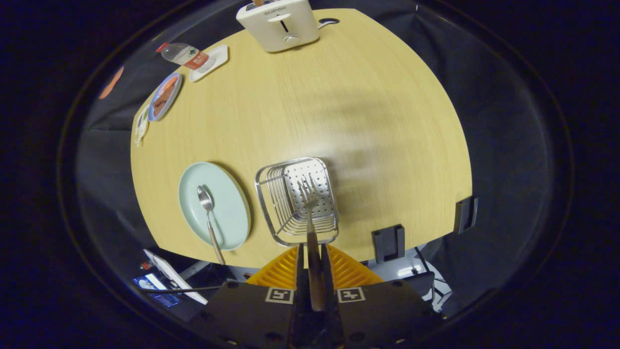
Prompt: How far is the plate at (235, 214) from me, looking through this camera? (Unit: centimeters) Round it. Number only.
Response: 28

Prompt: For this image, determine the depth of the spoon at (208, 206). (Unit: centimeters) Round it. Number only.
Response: 28

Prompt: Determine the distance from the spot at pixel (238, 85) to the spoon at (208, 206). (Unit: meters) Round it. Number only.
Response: 0.29

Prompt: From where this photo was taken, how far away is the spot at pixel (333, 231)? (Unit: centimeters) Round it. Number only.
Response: 26

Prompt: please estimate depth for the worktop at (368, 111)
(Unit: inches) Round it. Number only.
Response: 9

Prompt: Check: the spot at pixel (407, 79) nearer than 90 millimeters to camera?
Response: no

